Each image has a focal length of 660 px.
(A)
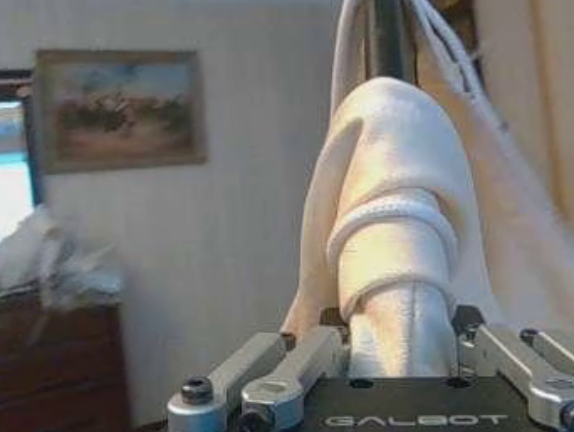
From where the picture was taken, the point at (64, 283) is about 2.89 m away.
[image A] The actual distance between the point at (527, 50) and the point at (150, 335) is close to 2.31 m.
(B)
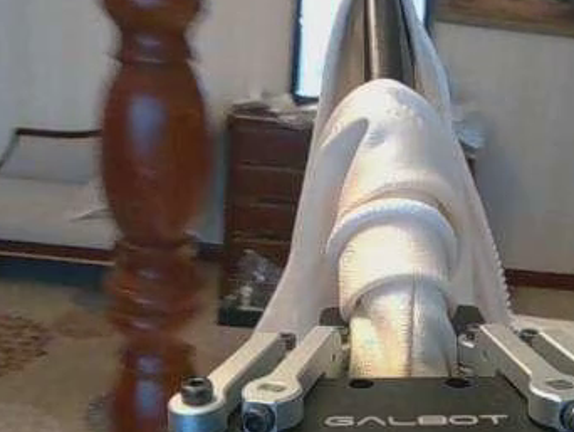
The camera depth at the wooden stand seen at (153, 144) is 0.46 m.
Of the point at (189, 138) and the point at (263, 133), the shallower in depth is the point at (189, 138).
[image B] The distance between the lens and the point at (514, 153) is 3.45 m.
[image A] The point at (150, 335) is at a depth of 3.53 m.
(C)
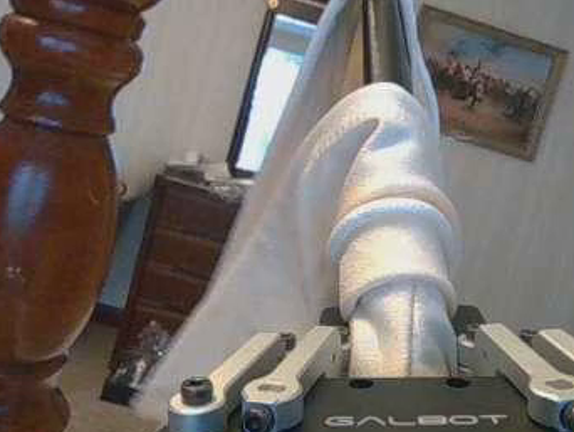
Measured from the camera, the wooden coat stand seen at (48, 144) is 0.35 m away.
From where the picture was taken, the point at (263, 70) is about 3.28 m away.
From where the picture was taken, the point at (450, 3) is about 3.26 m away.
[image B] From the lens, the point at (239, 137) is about 3.07 m away.
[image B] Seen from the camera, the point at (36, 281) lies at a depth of 3.31 m.
